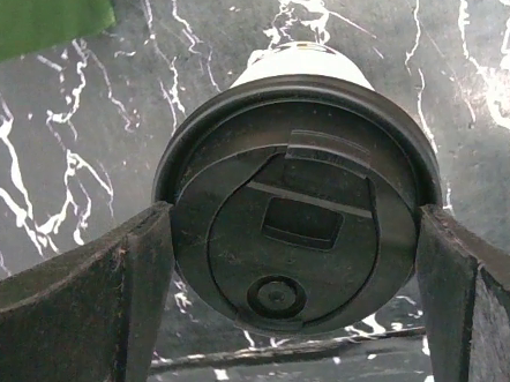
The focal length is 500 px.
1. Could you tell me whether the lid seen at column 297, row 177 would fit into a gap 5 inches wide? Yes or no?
yes
